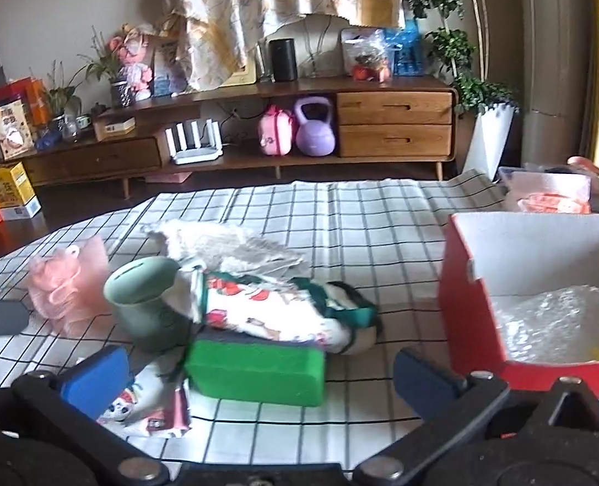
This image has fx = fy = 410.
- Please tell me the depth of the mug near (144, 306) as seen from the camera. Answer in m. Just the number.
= 0.370
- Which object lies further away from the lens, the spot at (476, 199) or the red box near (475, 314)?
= spot at (476, 199)
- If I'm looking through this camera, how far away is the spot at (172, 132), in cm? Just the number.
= 194.8
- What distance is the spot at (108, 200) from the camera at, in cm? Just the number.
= 207.8
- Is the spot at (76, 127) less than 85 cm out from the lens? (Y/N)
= N
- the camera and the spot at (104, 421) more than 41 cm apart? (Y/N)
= N
